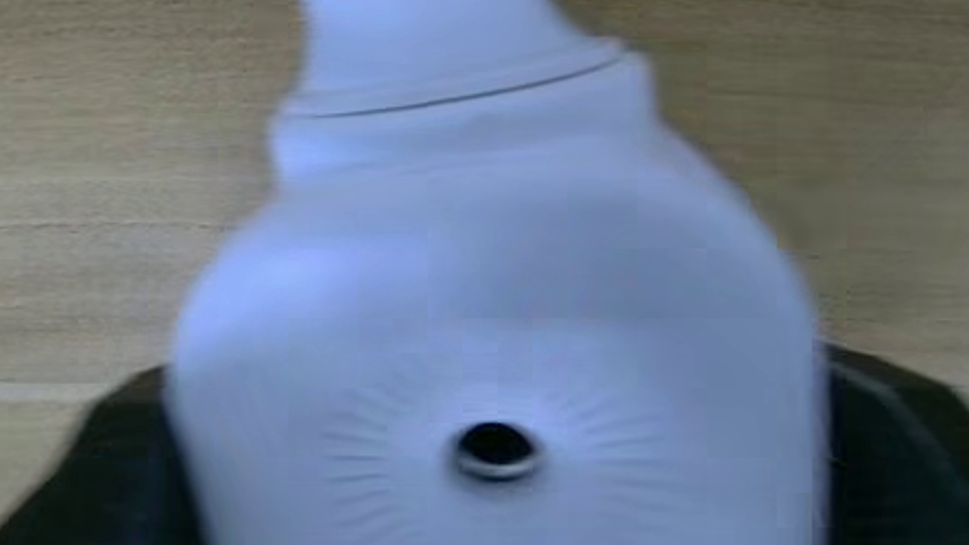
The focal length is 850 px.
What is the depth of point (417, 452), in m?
0.077
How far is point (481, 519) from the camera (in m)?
0.079
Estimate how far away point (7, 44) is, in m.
0.104
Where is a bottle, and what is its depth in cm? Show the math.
Location: (498, 386)
Edge pixels: (170, 382), (804, 287)
Size in pixels = sqrt((804 - 170)^2 + (382 - 287)^2) = 641 px
Real size: about 5.8 cm
Depth = focal length * real size / size in pixels = 850 * 5.8 / 641 = 7.7 cm
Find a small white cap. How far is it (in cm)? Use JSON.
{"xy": [444, 20], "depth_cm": 7.6}
